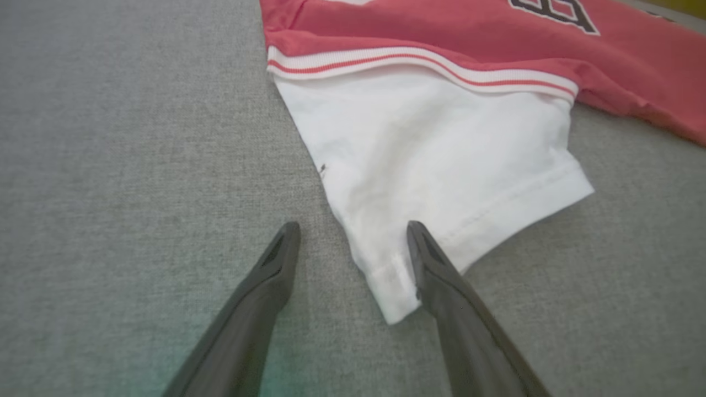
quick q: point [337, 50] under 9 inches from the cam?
Yes.

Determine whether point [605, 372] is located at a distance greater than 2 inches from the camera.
Yes.

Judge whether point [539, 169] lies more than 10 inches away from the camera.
No.

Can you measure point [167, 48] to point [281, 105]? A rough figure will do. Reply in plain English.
Approximately 3 inches.

